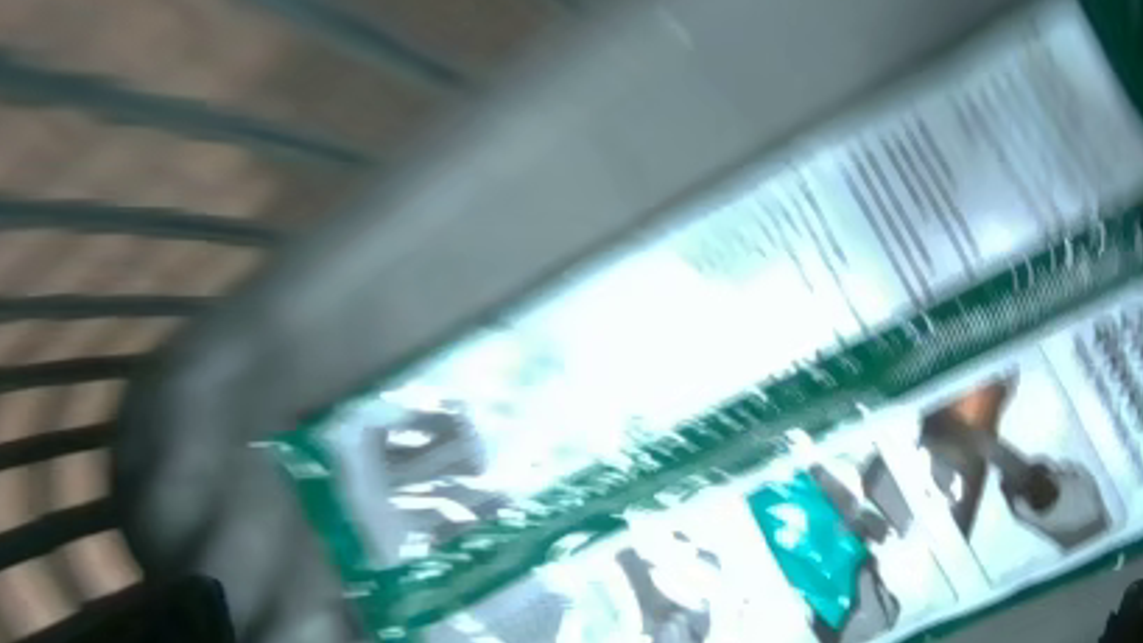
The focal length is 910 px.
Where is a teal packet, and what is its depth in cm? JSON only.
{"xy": [1085, 303], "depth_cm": 23.3}
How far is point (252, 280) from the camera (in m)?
0.278
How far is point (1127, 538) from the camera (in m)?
0.235
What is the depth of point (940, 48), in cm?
23.8
